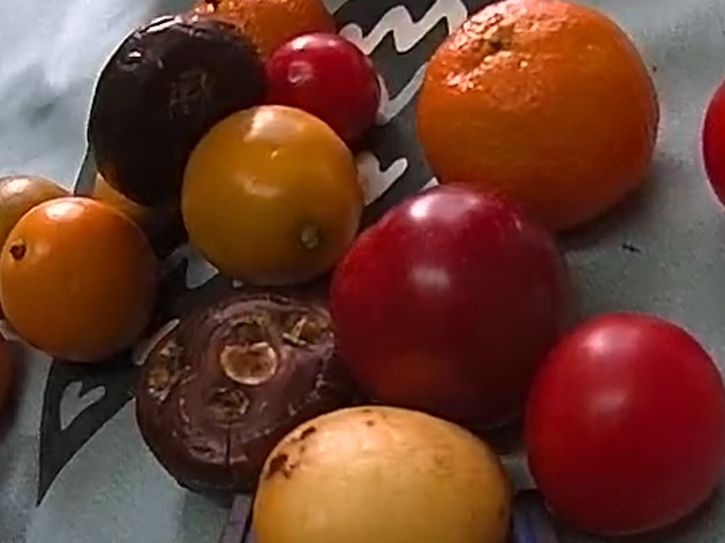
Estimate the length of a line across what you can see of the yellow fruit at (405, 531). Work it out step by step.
Physical size ≈ 3.4 cm
Endpoints: (254, 531), (507, 531)
Size in pixels = 507 - 254 = 253 px
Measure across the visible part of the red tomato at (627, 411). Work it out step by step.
Physical size ≈ 3.0 cm
Endpoints: (627, 314), (627, 534)
Size in pixels = 534 - 314 = 220 px
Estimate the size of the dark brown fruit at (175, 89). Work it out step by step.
Physical size ≈ 4.3 cm
Endpoints: (102, 176), (230, 26)
Size in pixels = sqrt((230 - 102)^2 + (176 - 26)^2) = 197 px
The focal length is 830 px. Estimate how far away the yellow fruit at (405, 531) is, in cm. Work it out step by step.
Depth = focal length * physical size / size in pixels = 830 * 3.4 / 253 = 11.2 cm
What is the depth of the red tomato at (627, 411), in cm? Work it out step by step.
Depth = focal length * physical size / size in pixels = 830 * 3.0 / 220 = 11.3 cm
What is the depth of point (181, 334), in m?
0.15
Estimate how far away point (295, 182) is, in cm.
15.7
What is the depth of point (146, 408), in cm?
14.6
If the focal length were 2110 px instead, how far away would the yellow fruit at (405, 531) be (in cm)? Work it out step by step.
Depth = focal length * physical size / size in pixels = 2110 * 3.4 / 253 = 28.4 cm
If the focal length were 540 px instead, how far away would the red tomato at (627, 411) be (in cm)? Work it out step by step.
Depth = focal length * physical size / size in pixels = 540 * 3.0 / 220 = 7.4 cm
